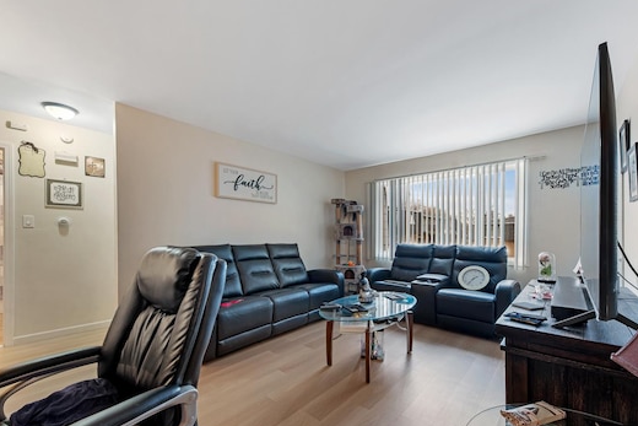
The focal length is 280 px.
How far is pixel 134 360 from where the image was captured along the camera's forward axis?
3.90ft

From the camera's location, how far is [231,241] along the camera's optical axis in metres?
3.67

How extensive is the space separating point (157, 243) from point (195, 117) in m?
1.41

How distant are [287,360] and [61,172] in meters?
3.23

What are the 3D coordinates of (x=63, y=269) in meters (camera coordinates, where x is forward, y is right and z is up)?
(3.17, -2.82, -0.64)

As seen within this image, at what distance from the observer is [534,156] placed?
336 centimetres

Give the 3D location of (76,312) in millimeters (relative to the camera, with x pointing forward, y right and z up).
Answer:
(3200, -2732, -1145)

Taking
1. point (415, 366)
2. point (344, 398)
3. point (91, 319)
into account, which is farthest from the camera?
point (91, 319)

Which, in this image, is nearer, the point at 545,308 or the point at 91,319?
the point at 545,308

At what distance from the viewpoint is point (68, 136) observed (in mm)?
3324

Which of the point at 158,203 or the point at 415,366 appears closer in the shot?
the point at 415,366

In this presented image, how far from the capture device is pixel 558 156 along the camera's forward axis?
3.20m

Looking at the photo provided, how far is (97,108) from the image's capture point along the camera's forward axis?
2.93m

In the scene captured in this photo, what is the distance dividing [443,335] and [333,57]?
9.49ft

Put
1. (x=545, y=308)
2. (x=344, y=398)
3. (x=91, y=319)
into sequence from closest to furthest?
1. (x=545, y=308)
2. (x=344, y=398)
3. (x=91, y=319)

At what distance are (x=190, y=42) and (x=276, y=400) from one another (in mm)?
2405

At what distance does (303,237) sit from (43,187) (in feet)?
10.3

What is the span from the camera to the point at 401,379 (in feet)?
6.74

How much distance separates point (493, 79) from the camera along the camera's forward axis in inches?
85.5

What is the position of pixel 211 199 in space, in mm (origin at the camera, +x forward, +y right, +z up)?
(3497, -1301, 145)

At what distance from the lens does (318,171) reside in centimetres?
490

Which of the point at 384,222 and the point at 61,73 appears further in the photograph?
the point at 384,222

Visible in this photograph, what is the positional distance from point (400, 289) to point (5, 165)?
451 centimetres
